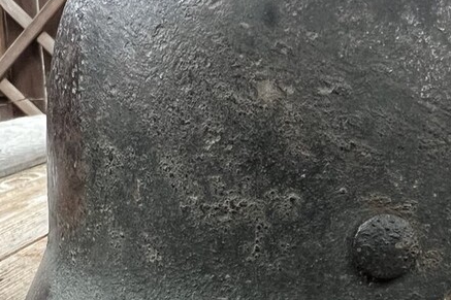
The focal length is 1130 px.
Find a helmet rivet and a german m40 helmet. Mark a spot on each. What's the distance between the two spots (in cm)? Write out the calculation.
Helmet rivet: pixel (385, 246), depth ≈ 26.8 cm
German m40 helmet: pixel (353, 228), depth ≈ 27.0 cm
Offset across the image ≈ 0.9 cm
Depth offset = 27.0 - 26.8 = 0.2 cm
Total distance = √(offset across the image² + depth offset²) = √(0.9² + 0.2²) = 0.9 cm
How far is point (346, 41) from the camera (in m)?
0.262
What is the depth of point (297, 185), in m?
0.268
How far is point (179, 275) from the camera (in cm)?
28.1
